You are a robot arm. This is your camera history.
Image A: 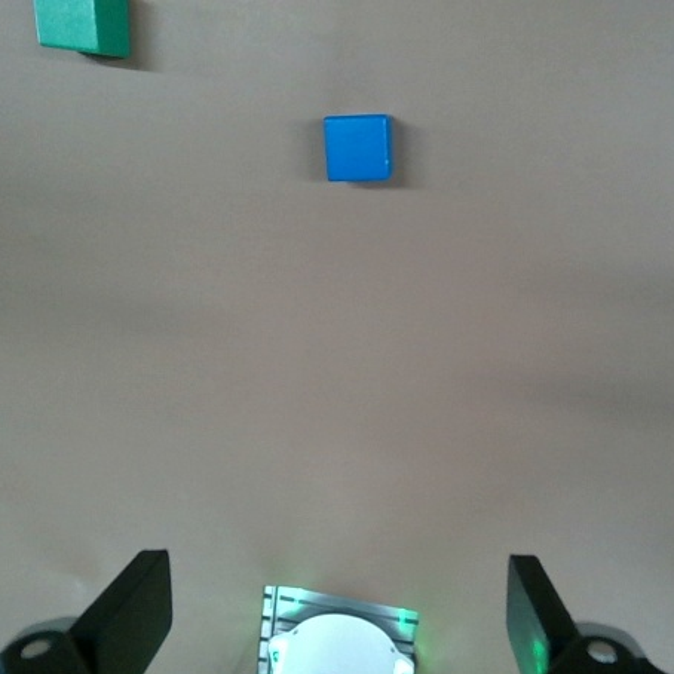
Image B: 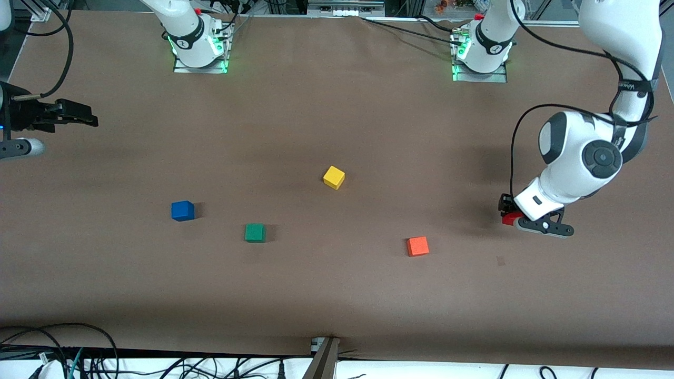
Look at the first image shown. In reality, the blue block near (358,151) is 0.055 m wide.
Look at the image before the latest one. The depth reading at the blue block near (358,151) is 0.452 m.
